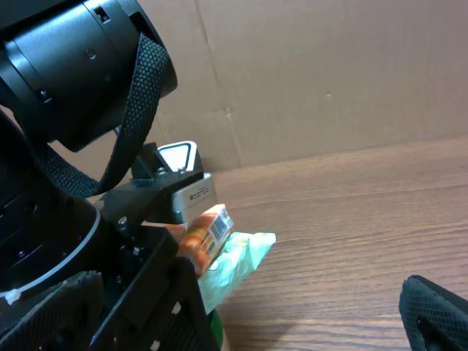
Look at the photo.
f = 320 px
The pale green packet seen at column 246, row 249 within 200 millimetres of the fingers' ends? (Y/N)
Y.
